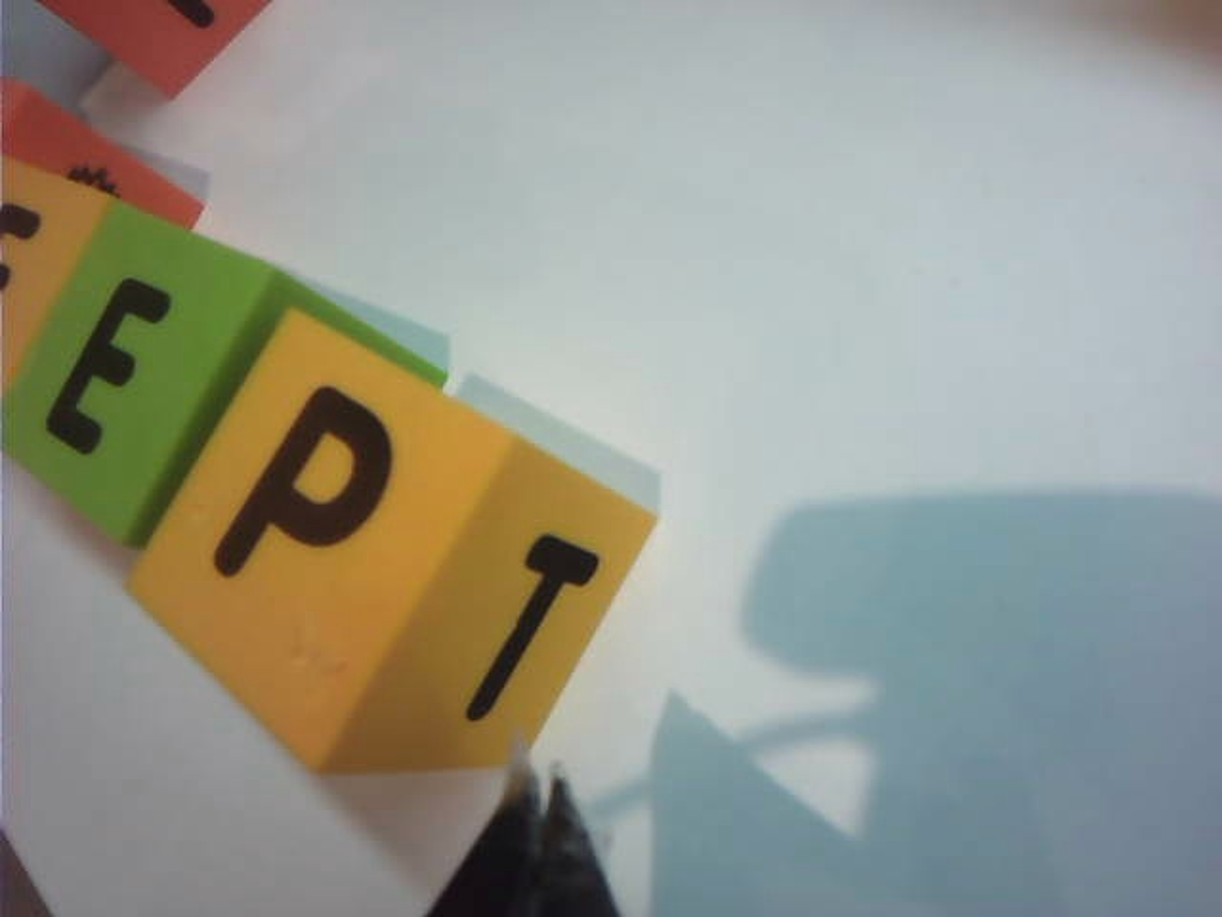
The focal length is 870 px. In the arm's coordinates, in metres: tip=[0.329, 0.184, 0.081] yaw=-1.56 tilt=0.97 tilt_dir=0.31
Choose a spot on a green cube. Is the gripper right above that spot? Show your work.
Green cube: at (163, 316)
Going straight down, the gripper lands at: (694, 791)
Offset right in the image ≈ -0.076 m
Offset up in the image ≈ 0.074 m
Image right, in the arm's axes = (cos(yaw), sin(yaw)) = (cos(-1.56), sin(-1.56)) = (0.011, -1.000)
Image up, in the arm's axes = (-sin(yaw), cos(yaw)) = (1.000, 0.011)
Move = offset right · image right + offset up · image up = -0.076 · (0.011, -1.000) + 0.074 · (1.000, 0.011) = (0.073, 0.077) m
New position = tip + move = (0.329, 0.184) + (0.073, 0.077) = (0.402, 0.261) m
Distance to move = √(0.073² + 0.077²) = 0.106 m
Lined up (within 0.02 m)? 0.106 ≥ 0.02, so no
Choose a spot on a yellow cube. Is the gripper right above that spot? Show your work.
Yellow cube: at (392, 574)
Going straight down, the gripper lands at: (694, 791)
Offset right in the image ≈ -0.024 m
Offset up in the image ≈ 0.026 m
Image right, in the arm's axes = (cos(yaw), sin(yaw)) = (cos(-1.56), sin(-1.56)) = (0.011, -1.000)
Image up, in the arm's axes = (-sin(yaw), cos(yaw)) = (1.000, 0.011)
Move = offset right · image right + offset up · image up = -0.024 · (0.011, -1.000) + 0.026 · (1.000, 0.011) = (0.026, 0.024) m
New position = tip + move = (0.329, 0.184) + (0.026, 0.024) = (0.355, 0.208) m
Distance to move = √(0.026² + 0.024²) = 0.035 m
Lined up (within 0.02 m)? 0.035 ≥ 0.02, so no
